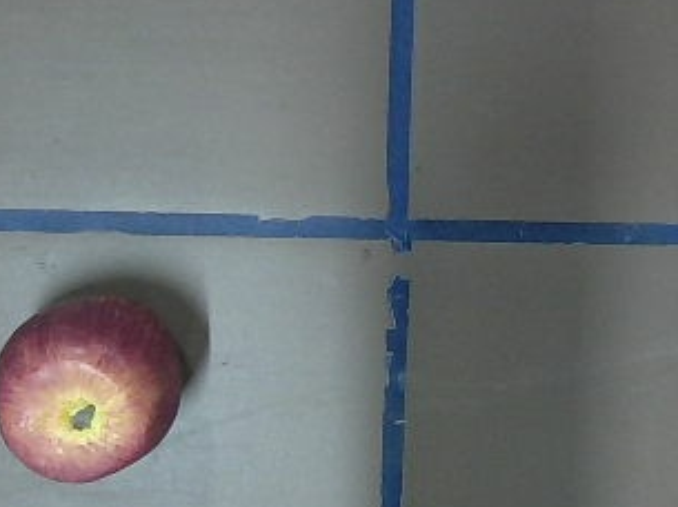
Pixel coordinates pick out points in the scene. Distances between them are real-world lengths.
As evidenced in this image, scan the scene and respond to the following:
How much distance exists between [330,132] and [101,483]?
0.196 m

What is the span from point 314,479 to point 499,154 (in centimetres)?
17.3

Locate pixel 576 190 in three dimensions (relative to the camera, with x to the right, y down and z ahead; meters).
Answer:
(0.106, -0.028, 0.457)

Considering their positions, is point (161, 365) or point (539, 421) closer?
point (161, 365)

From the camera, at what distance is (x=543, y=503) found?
0.484m

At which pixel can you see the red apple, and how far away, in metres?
(87, 390), 0.410 metres

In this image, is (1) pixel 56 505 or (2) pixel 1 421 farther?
(1) pixel 56 505

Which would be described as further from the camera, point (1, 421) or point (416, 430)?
point (416, 430)

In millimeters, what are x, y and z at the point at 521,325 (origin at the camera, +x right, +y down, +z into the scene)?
(83, 33, 468)

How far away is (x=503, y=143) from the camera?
0.454 metres

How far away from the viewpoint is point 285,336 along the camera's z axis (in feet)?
1.543

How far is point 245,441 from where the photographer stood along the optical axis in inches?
18.86

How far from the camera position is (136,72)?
44.9 cm

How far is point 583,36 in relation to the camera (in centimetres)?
44.6

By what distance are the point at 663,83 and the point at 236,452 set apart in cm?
25.5

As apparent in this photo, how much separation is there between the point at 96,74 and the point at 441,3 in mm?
151

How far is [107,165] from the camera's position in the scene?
0.457 metres

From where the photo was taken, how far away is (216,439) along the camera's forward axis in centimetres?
47.9
